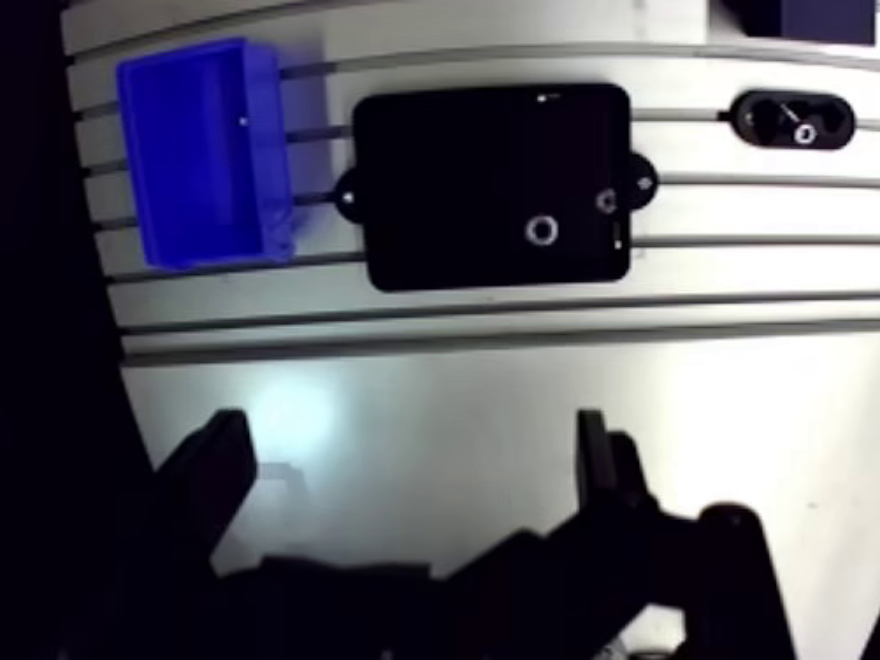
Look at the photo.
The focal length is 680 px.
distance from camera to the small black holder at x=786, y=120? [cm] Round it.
Estimated at 45 centimetres.
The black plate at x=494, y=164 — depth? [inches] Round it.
Maybe 19 inches.
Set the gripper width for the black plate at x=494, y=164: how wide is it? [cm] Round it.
Close to 20 centimetres.
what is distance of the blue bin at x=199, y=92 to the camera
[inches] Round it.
18 inches from the camera.
